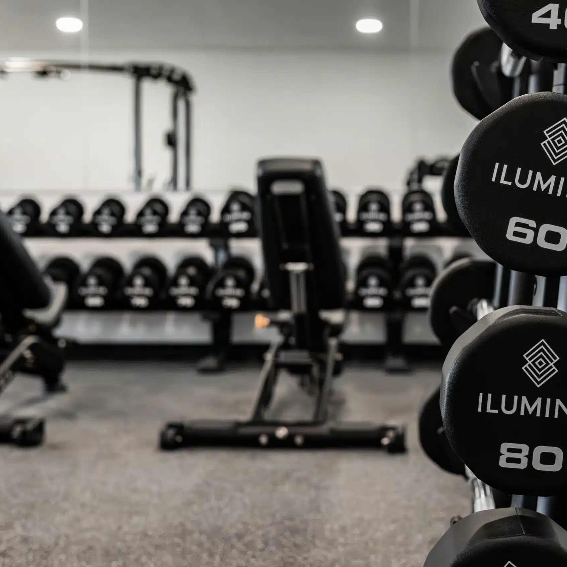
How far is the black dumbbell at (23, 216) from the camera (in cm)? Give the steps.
Edge pixels: (23, 198), (23, 235)
True span ≈ 21.1 cm
Span in pixels = 235 - 198 = 37 px
Focal length ≈ 680 px
Distance = focal length * true span / span in pixels = 680 * 21.1 / 37 = 387.8 cm
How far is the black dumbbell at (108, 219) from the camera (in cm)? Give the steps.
Edge pixels: (108, 198), (108, 235)
True span ≈ 21.2 cm
Span in pixels = 235 - 198 = 37 px
Distance = focal length * true span / span in pixels = 680 * 21.2 / 37 = 389.6 cm
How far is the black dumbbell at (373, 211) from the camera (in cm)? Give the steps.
Edge pixels: (374, 189), (373, 234)
True span ≈ 25.4 cm
Span in pixels = sqrt((374 - 373)^2 + (234 - 189)^2) = 45 px
Distance = focal length * true span / span in pixels = 680 * 25.4 / 45 = 383.8 cm
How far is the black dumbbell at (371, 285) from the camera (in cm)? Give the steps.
Edge pixels: (373, 254), (373, 310)
True span ≈ 30.1 cm
Span in pixels = 310 - 254 = 56 px
Distance = focal length * true span / span in pixels = 680 * 30.1 / 56 = 365.5 cm
